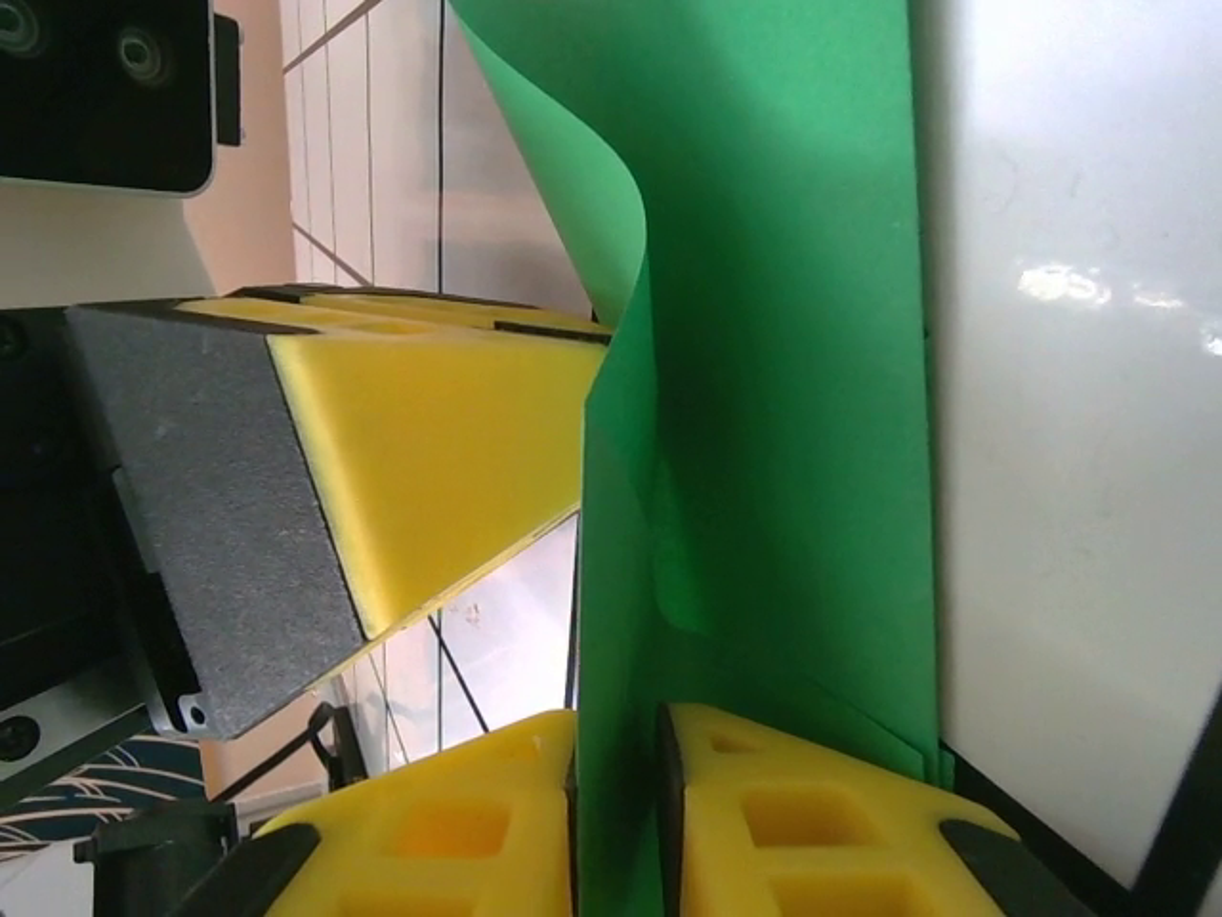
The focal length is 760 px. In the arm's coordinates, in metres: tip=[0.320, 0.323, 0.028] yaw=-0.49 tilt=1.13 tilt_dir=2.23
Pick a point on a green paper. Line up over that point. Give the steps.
Green paper: at (757, 516)
Spot straight below the gripper: (627, 745)
Offset right in the image ≈ 0.009 m
Offset up in the image ≈ 0.028 m
Image right, in the arm's axes = (cos(yaw), sin(yaw)) = (cos(-0.49), sin(-0.49)) = (0.882, -0.471)
Image up, in the arm's axes = (-sin(yaw), cos(yaw)) = (0.471, 0.882)
Move = offset right * image right + offset up * image up = 0.009 * (0.882, -0.471) + 0.028 * (0.471, 0.882) = (0.021, 0.020) m
Target = tip + move = (0.320, 0.323) + (0.021, 0.020) = (0.341, 0.343) m
Distance to move = sqrt(0.021^2 + 0.020^2) = 0.029 m
Lined up already (within 0.02 m)? 0.029 >= 0.02, so no
